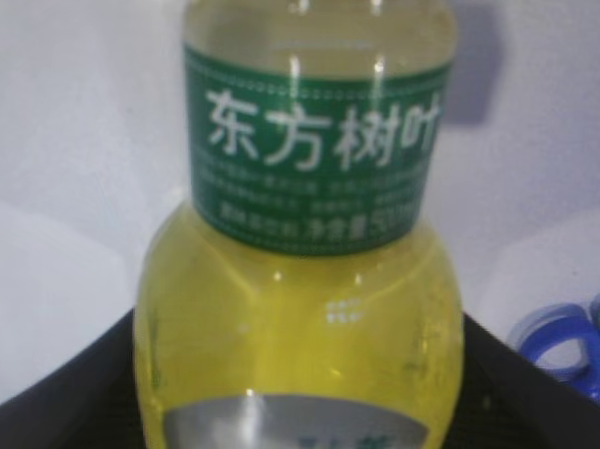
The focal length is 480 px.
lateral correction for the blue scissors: right
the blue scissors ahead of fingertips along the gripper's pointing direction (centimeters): 2.0
